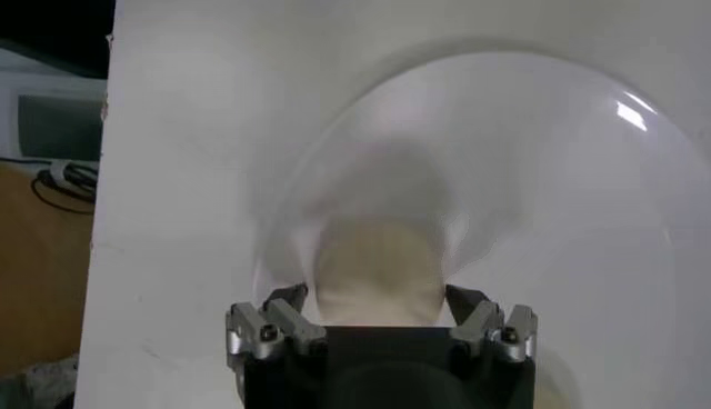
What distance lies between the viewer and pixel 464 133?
239 mm

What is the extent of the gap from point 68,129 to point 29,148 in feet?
0.27

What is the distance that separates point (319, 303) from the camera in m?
0.25

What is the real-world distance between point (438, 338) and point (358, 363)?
38mm

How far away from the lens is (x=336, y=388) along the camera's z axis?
0.12 m

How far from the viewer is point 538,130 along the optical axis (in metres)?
0.24

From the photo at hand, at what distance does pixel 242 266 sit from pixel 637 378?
28.4 cm

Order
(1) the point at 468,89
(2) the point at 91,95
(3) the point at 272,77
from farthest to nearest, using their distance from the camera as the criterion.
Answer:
1. (2) the point at 91,95
2. (3) the point at 272,77
3. (1) the point at 468,89

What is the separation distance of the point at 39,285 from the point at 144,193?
987 mm

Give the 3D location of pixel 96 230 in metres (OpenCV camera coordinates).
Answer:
(-0.180, 0.017, 0.246)

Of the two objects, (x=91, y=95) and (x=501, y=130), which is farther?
(x=91, y=95)

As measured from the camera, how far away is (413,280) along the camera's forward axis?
252 millimetres

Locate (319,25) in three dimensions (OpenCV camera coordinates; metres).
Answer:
(-0.028, -0.126, 0.252)

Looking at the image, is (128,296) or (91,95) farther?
(91,95)

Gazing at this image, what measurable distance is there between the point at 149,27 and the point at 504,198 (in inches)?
10.70

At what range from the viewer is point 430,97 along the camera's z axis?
0.755 feet

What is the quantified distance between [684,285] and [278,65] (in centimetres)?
31.9

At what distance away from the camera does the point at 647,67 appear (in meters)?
0.26

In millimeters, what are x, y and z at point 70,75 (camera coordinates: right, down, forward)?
(-570, -258, 710)

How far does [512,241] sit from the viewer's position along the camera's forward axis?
24.8cm

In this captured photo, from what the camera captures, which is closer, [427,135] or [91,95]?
[427,135]

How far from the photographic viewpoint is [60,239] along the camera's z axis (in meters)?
0.93

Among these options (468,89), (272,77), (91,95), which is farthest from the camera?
(91,95)
